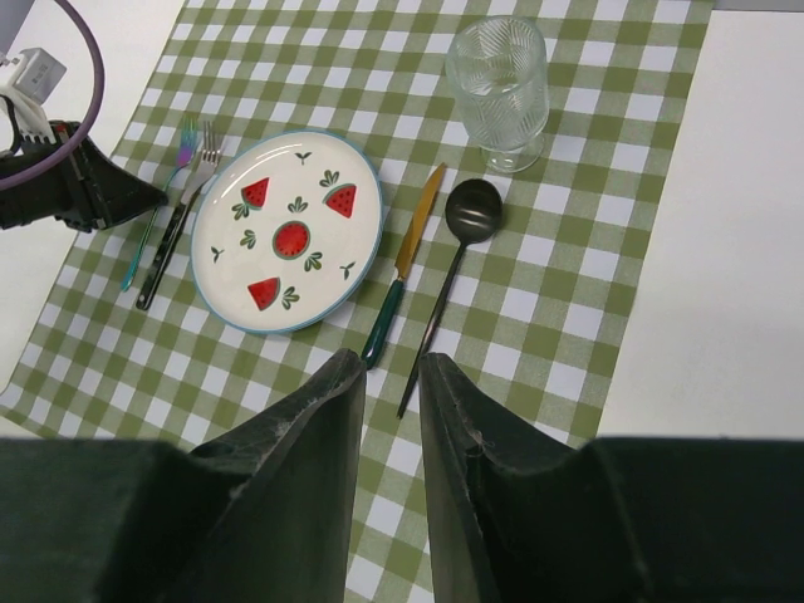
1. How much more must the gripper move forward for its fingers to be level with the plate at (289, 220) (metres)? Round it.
0.28
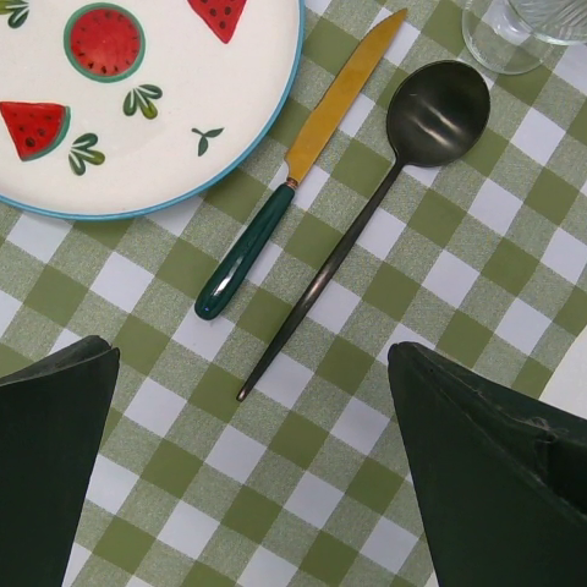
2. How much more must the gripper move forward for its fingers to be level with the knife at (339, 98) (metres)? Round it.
0.16
